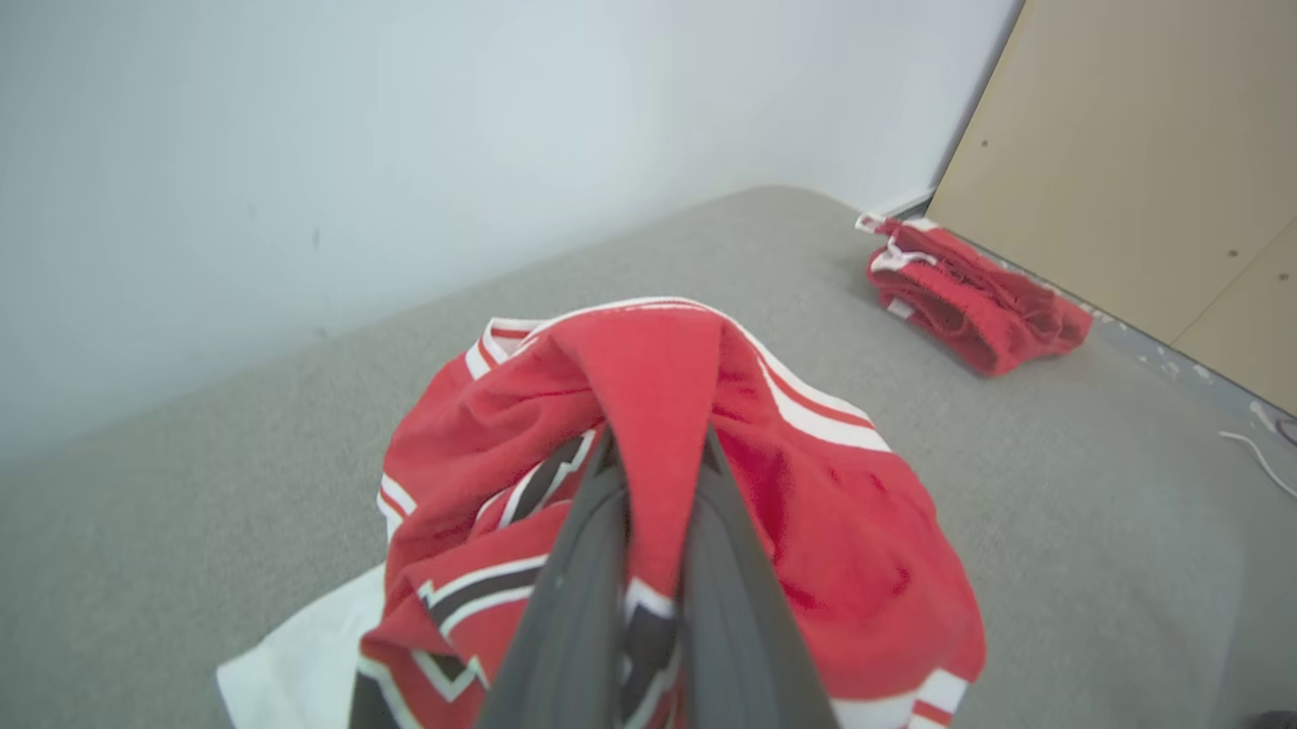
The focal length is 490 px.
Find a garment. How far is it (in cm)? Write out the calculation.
Pixel: (1006, 322)
Opposite edges: (938, 337), (984, 258)
Apparent size = √((984 − 938)² + (337 − 258)²) = 91 px
Real size ≈ 6.2 cm
Depth = focal length × real size / apparent size = 490 × 6.2 / 91 = 33.4 cm
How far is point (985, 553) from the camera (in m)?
0.257
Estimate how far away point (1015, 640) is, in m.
0.232
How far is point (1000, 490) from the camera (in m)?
0.286
